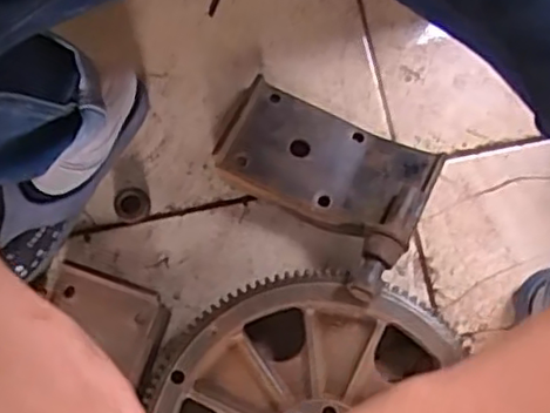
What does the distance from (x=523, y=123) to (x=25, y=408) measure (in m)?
0.648

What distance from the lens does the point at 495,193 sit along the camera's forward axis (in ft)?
2.376

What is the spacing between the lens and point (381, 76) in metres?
0.751

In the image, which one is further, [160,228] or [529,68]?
[160,228]

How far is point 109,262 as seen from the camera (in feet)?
2.375

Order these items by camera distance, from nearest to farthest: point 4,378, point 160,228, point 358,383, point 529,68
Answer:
point 4,378 < point 529,68 < point 358,383 < point 160,228

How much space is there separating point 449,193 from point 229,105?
0.771ft

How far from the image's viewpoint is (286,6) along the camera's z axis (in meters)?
0.761

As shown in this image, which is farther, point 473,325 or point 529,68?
point 473,325

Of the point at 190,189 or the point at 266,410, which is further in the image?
the point at 190,189

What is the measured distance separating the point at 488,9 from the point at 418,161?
33.2 centimetres

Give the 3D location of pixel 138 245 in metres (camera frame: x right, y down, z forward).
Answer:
(-0.133, 0.038, 0.725)

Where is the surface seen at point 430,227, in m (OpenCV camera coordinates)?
(0.151, 0.020, 0.724)

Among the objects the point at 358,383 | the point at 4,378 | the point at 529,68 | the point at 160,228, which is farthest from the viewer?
the point at 160,228

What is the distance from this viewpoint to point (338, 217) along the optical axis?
2.277ft

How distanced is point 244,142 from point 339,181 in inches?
3.90

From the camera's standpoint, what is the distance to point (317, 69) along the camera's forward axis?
0.752 metres

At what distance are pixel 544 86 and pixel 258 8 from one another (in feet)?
1.468

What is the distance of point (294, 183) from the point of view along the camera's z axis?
0.712 m

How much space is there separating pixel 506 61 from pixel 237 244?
0.385 m

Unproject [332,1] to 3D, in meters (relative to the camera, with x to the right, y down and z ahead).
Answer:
(0.059, -0.210, 0.764)

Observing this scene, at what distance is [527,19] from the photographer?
355 mm

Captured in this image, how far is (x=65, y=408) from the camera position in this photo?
0.193 m
